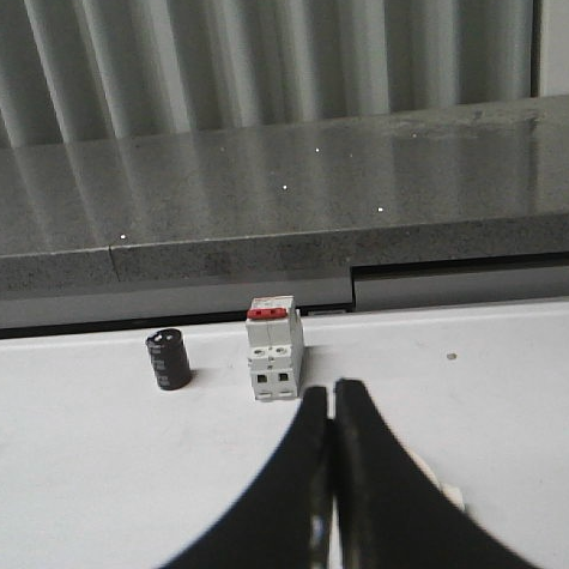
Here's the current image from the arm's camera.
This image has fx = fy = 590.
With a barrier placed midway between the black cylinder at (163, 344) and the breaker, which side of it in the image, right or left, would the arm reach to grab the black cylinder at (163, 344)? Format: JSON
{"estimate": "left"}
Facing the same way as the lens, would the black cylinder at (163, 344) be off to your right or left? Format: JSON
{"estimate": "left"}
